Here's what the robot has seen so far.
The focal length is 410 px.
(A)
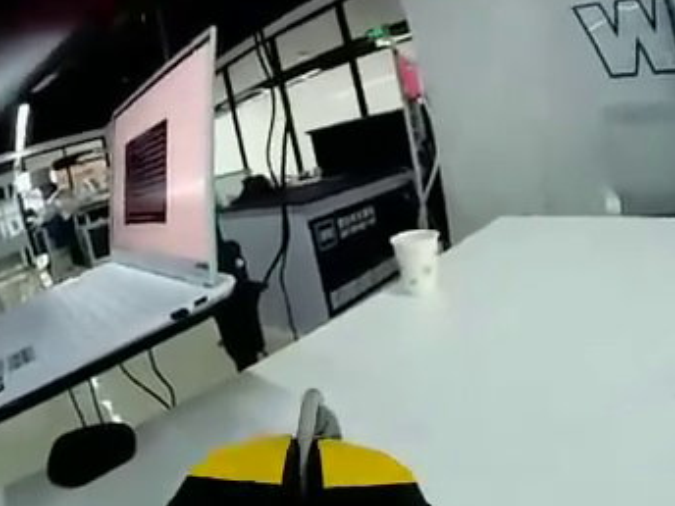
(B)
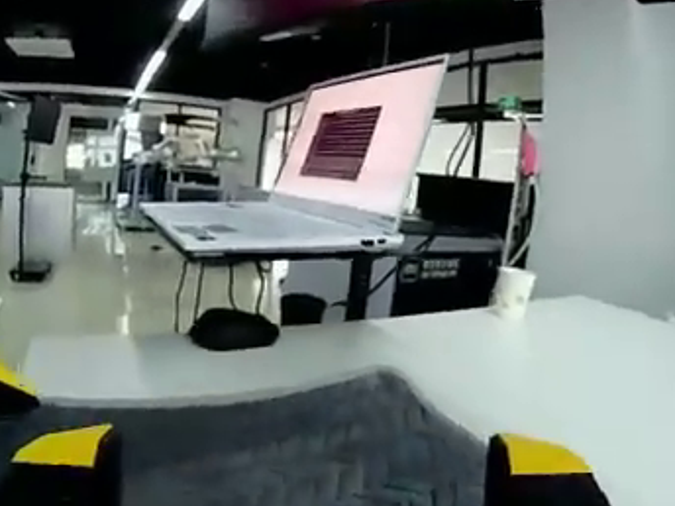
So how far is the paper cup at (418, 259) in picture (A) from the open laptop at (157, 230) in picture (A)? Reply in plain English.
The distance from the paper cup at (418, 259) in picture (A) to the open laptop at (157, 230) in picture (A) is 357 mm.
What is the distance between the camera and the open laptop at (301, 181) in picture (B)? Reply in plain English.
From the lens, the open laptop at (301, 181) in picture (B) is about 673 mm away.
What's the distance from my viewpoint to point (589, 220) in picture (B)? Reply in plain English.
Seen from the camera, point (589, 220) in picture (B) lies at a depth of 2194 mm.
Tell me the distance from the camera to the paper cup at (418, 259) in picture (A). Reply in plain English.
The depth at the paper cup at (418, 259) in picture (A) is 590 mm.
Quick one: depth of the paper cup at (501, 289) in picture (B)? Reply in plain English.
By my estimate, the paper cup at (501, 289) in picture (B) is 695 mm from the camera.
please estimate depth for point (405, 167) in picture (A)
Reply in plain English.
Point (405, 167) in picture (A) has a depth from the camera of 2620 mm.
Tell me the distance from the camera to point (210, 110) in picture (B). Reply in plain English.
By my estimate, point (210, 110) in picture (B) is 5058 mm from the camera.
